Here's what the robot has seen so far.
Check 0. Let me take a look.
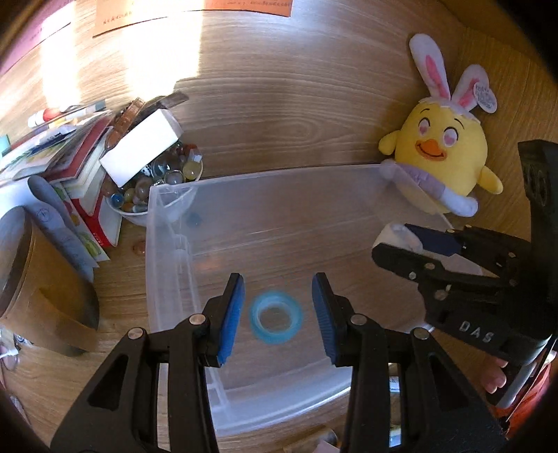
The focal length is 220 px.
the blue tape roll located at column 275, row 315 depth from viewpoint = 0.162 meters
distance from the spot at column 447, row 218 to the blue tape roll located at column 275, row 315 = 0.333 meters
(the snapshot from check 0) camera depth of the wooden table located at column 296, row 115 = 0.248 meters
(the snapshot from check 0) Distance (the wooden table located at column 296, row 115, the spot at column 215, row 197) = 0.161 meters
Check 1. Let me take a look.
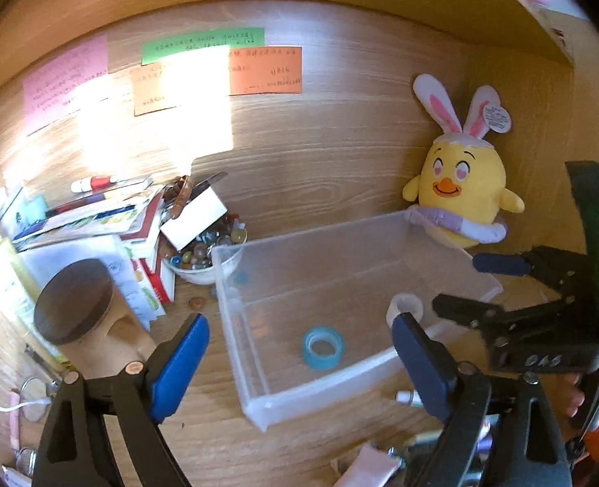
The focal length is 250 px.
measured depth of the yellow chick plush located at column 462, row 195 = 0.294 meters
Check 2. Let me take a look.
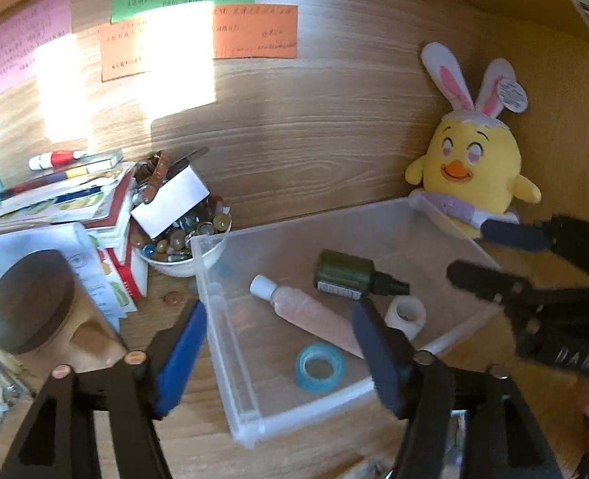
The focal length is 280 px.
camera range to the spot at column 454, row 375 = 0.069 meters
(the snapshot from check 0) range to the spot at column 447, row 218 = 0.289 meters
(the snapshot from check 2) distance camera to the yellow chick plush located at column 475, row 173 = 0.280 meters
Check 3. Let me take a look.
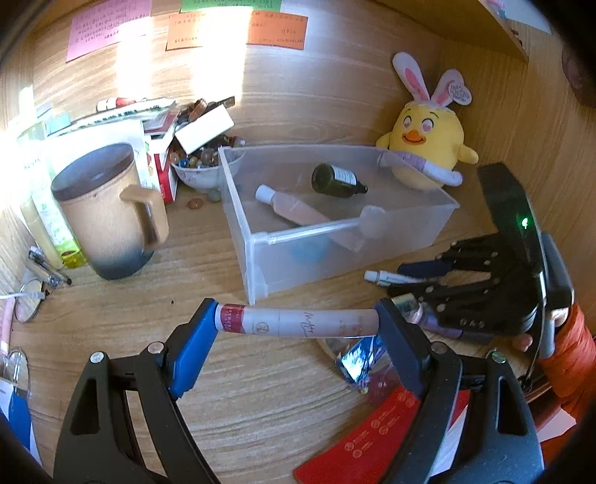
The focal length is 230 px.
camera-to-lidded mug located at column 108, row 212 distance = 0.134 meters
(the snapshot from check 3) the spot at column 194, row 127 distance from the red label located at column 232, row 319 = 0.243 meters
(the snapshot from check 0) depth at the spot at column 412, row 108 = 0.274 meters
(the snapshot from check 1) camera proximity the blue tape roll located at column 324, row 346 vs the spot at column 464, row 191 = the blue tape roll located at column 324, row 346
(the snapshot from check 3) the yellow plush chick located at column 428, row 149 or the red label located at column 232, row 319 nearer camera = the red label
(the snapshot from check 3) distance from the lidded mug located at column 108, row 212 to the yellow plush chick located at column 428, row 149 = 0.434 meters
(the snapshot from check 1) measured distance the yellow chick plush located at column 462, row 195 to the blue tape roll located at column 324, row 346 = 0.269 meters
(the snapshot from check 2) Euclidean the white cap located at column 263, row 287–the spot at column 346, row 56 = 0.275 meters
